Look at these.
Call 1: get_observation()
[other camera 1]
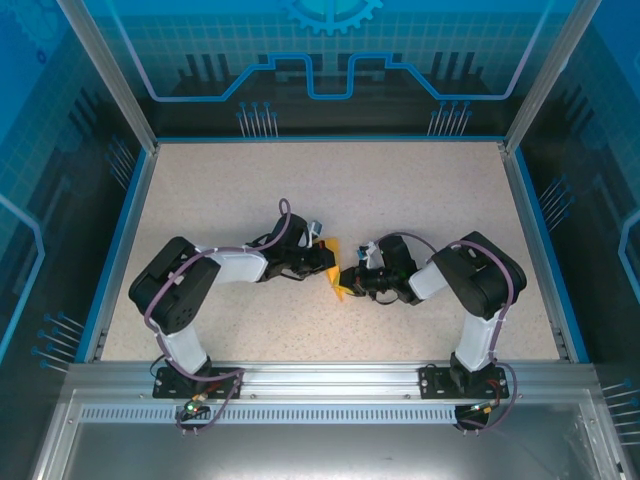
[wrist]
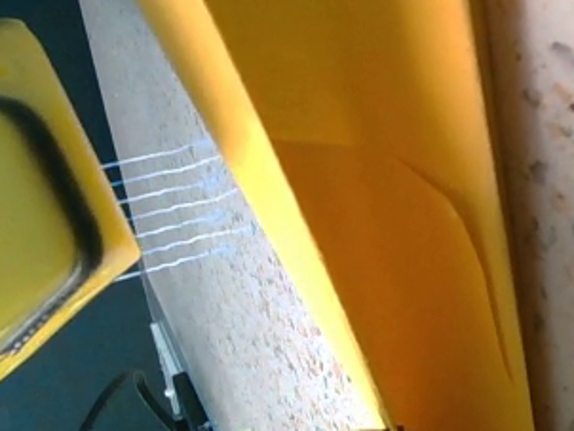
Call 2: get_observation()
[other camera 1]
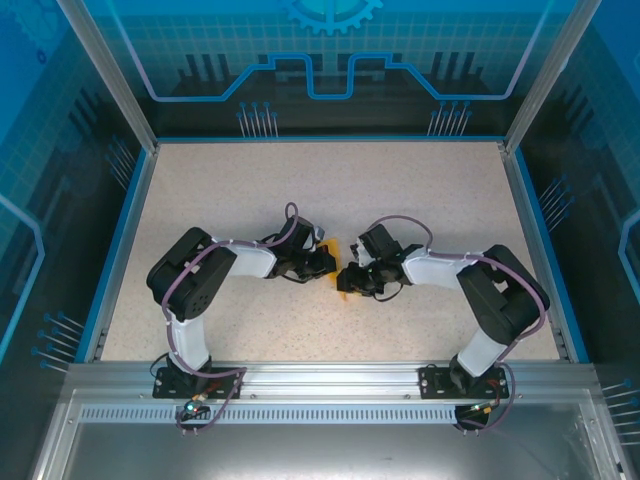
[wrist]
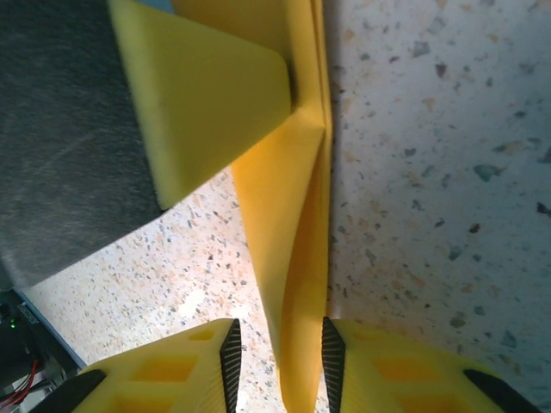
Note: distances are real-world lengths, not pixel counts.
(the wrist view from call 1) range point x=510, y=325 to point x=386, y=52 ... 0.03 m
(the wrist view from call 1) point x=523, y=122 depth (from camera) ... 0.07 m
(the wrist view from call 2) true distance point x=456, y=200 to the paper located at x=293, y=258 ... 0.05 m
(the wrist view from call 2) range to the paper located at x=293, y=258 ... 0.10 m
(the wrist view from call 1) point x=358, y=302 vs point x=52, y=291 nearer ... Point x=52, y=291
